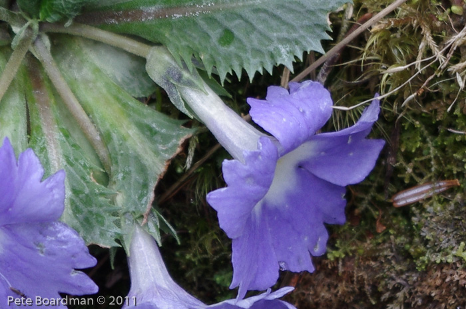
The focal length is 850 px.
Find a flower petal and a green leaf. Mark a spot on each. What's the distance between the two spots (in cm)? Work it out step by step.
Flower petal: at (243, 187), depth ~ 10.0 cm
Green leaf: at (122, 130), depth ~ 12.1 cm
Difference across the image ~ 1.8 cm
Depth difference = 12.1 - 10.0 = 2.1 cm
Straight-line distance = sqrt(difference across the image**2 + depth difference**2) = sqrt(1.8**2 + 2.1**2) = 2.8 cm
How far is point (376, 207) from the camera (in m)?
0.13
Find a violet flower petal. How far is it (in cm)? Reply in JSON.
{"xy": [292, 112], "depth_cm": 10.5}
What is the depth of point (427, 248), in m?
0.12
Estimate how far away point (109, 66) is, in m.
0.12
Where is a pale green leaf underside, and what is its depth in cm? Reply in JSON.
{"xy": [70, 159], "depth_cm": 11.7}
